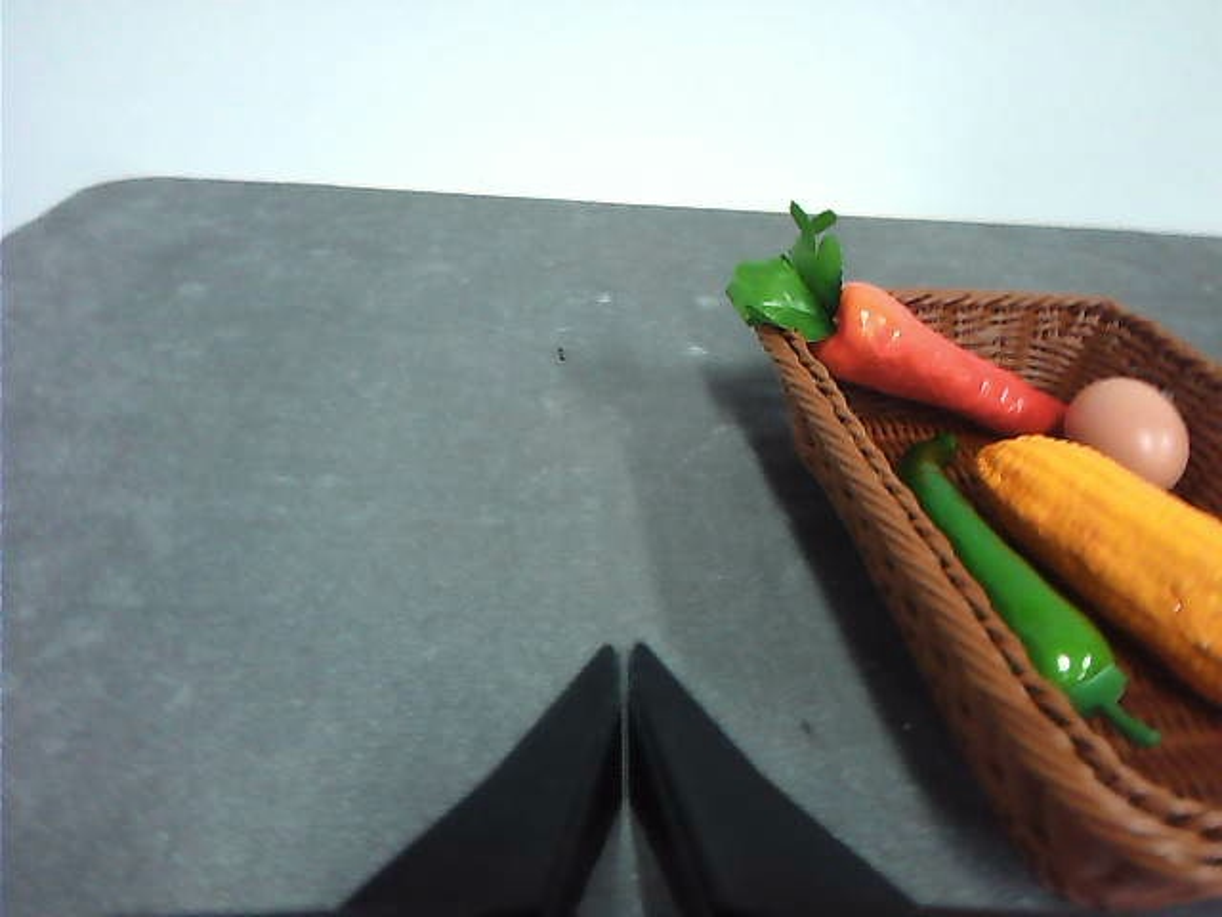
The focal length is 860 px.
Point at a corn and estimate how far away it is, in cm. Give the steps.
Position in the image: (1119, 533)
Opposite edges: (1083, 597), (1168, 494)
Apparent size = √((1168 - 1083)² + (597 - 494)²) = 134 px
Actual size ≈ 4.4 cm
Distance = focal length × actual size / apparent size = 860 × 4.4 / 134 = 28.2 cm
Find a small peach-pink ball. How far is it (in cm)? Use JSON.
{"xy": [1131, 425], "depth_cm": 35.5}
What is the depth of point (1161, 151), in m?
0.735
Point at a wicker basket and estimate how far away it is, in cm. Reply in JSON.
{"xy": [955, 612], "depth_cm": 22.6}
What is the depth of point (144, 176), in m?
0.685
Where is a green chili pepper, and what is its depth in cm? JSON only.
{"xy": [1014, 585], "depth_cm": 27.0}
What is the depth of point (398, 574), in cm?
31.6
